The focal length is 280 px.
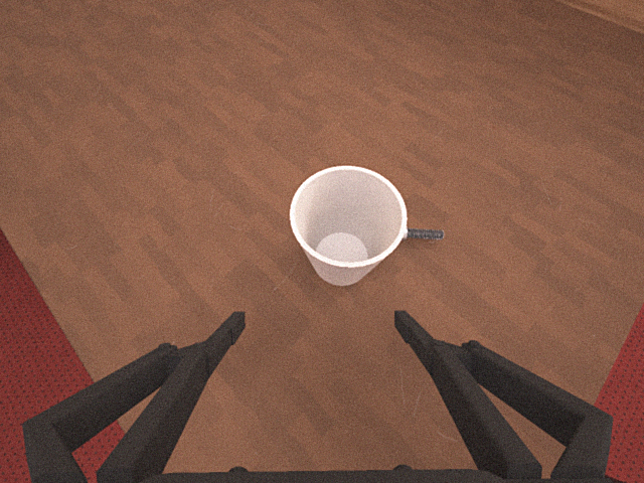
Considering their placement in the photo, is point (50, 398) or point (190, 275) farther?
point (50, 398)

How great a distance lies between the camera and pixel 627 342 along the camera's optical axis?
1115 mm

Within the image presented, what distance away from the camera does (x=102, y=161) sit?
31.7 cm

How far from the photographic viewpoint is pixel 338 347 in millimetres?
231

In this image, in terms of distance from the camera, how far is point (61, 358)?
110.7 centimetres

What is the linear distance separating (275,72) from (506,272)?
1.220 feet

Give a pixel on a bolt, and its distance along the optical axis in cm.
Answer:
(423, 233), 26.1 cm

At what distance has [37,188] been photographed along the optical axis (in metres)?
0.302

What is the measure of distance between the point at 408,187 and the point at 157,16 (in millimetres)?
485

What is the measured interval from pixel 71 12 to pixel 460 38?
0.613 metres

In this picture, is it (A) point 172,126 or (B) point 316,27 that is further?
(B) point 316,27

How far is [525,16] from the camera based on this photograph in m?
0.431

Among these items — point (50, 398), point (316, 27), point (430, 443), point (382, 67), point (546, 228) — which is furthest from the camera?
point (50, 398)

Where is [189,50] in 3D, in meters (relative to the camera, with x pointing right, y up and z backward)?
(-0.192, 0.277, -0.402)

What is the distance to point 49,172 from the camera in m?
0.311

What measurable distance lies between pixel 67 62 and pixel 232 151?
12.03 inches

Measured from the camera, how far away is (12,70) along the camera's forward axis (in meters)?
0.386

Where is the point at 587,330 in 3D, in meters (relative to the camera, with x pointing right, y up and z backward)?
(0.226, -0.076, -0.235)

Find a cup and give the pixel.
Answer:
(347, 221)
